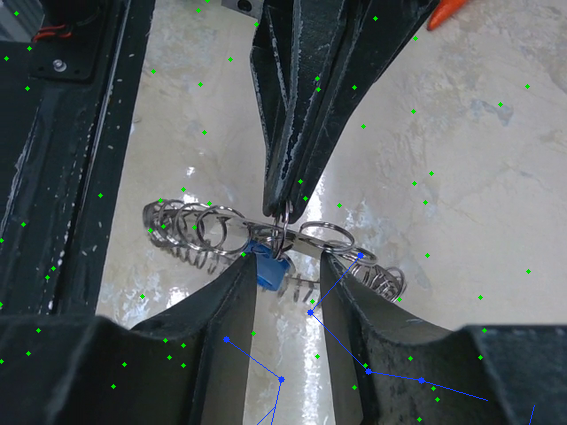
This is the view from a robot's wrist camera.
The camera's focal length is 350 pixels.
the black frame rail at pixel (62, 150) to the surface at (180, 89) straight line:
0.147 meters
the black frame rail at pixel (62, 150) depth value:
0.378 meters
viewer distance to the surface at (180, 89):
0.415 meters
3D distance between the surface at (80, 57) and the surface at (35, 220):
0.199 meters
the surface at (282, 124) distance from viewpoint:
0.134 meters
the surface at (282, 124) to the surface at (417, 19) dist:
0.057 meters
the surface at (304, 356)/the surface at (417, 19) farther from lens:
the surface at (304, 356)
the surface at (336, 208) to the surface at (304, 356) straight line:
0.157 meters
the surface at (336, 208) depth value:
0.385 meters
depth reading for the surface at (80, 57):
0.405 meters
